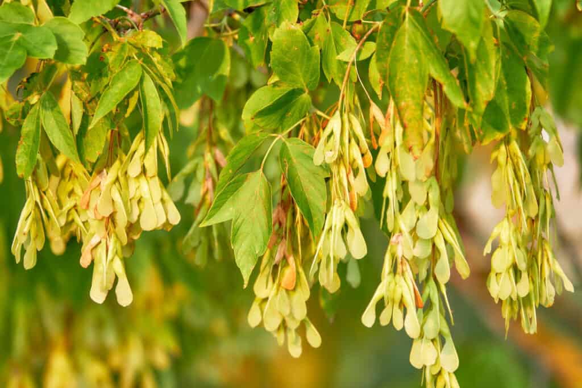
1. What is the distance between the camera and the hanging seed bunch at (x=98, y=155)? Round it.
66 cm
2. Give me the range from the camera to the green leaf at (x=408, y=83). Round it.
58 cm
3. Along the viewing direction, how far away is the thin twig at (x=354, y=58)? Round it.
62 cm
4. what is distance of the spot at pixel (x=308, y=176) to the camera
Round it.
63 cm
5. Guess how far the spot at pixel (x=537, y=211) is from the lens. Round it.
63 cm
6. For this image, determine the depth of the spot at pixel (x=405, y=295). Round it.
61 cm
